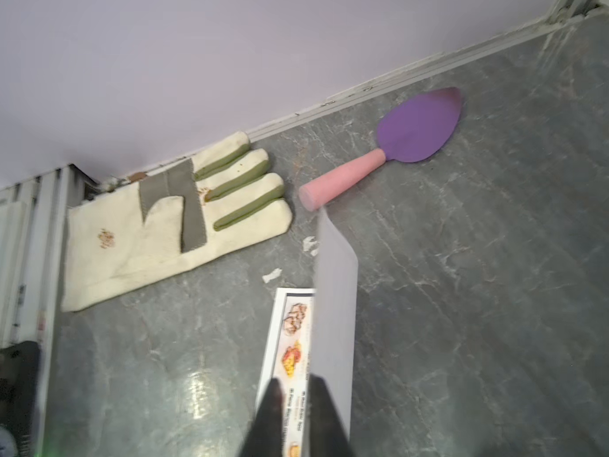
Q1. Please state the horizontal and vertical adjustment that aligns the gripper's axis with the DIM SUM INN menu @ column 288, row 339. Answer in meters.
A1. Move the gripper 0.005 m to the left and 0.111 m down.

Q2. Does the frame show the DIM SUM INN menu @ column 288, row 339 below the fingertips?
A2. No.

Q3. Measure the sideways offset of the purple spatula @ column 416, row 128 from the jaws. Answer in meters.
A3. It comes to 0.133 m to the right.

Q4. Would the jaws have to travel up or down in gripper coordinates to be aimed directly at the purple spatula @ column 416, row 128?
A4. In the gripper's own frame, the vertical direction toward the purple spatula @ column 416, row 128 is up.

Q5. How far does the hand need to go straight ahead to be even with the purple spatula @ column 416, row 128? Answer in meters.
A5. 0.278 m forward.

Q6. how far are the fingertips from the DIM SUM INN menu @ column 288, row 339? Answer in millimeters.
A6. roughly 172 mm

